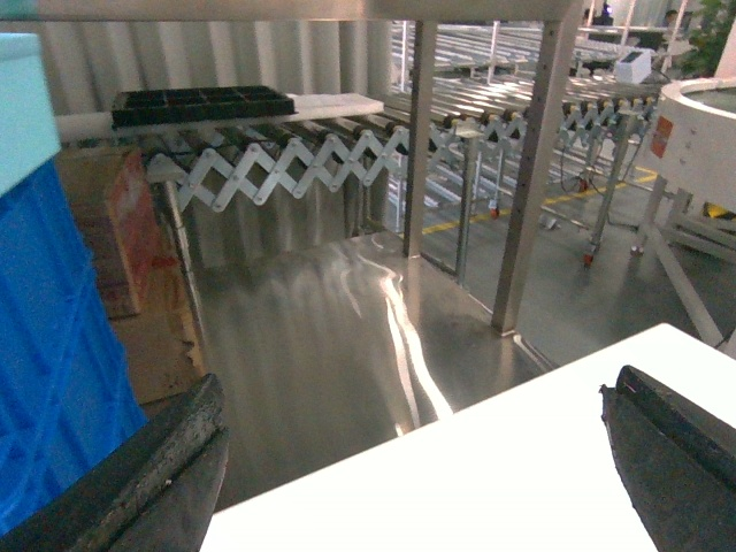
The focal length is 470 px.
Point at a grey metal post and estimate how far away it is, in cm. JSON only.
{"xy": [558, 35], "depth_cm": 74.0}
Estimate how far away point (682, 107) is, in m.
1.520
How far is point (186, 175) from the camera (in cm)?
108.9
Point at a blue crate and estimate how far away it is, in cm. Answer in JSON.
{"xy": [70, 408], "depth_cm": 41.0}
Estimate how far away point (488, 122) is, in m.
1.642
